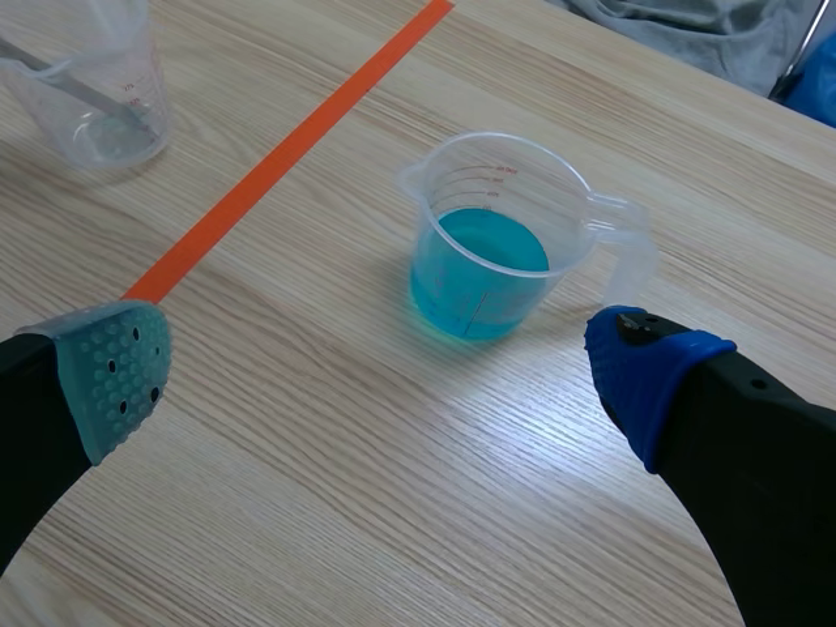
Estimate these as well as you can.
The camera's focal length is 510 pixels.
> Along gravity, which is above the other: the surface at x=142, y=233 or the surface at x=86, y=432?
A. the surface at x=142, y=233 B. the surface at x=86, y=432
B. the surface at x=86, y=432
